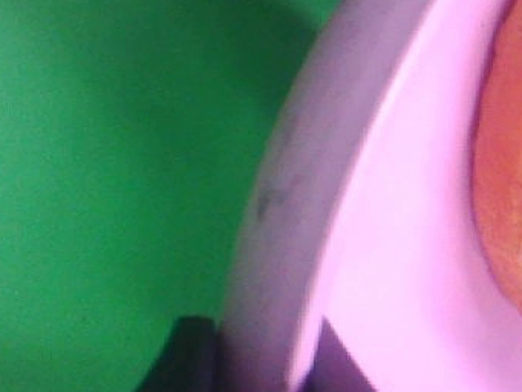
Before grasping, the arm should get the pink plate at (342, 222) into the image centre. Should the camera yaw right or left? Right
Suppose I mirror this picture across its vertical axis. Would the pink plate at (342, 222) then appear on the left or right? Left
